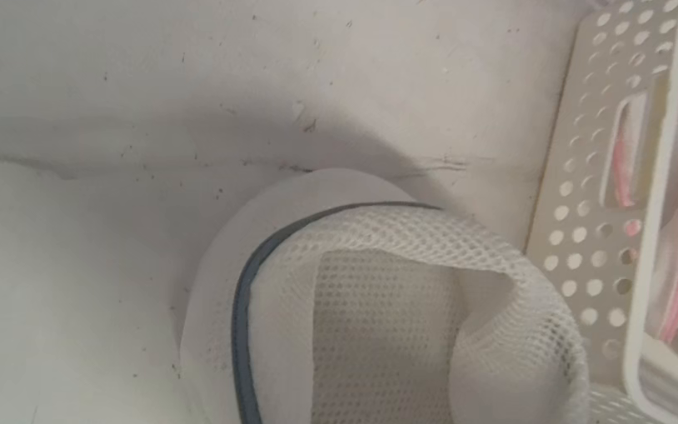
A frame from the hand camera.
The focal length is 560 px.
Which one is closer up, point <204, 57> or point <85, 201>?
point <85, 201>
From point <62, 228>, how far is point <93, 97>?
5.7 cm
how far point <648, 372> from point <538, 363>
20.0 cm
Estimate depth: point <648, 372>.
40.9 cm
Could you estimate how far point <62, 228> is from the camera?
22.5 cm
Give me the depth of point <23, 205>.
21.7 cm
